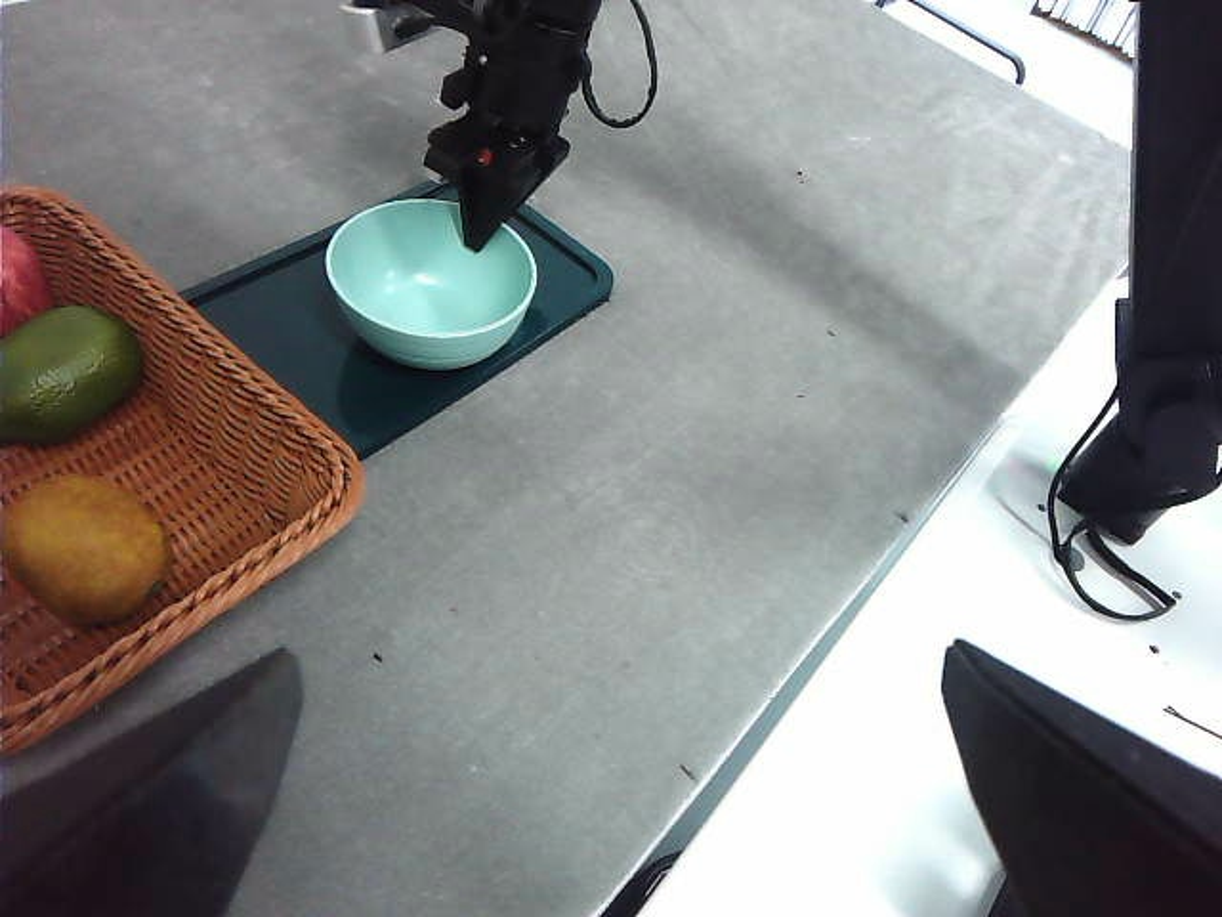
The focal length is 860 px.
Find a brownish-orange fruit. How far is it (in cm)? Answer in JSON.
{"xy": [81, 551], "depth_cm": 36.8}
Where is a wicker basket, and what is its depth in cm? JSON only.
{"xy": [249, 478], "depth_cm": 44.4}
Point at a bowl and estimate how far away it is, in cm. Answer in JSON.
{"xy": [430, 289], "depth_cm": 56.3}
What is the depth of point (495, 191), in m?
0.516
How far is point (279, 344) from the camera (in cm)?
52.3
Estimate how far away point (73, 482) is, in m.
0.383
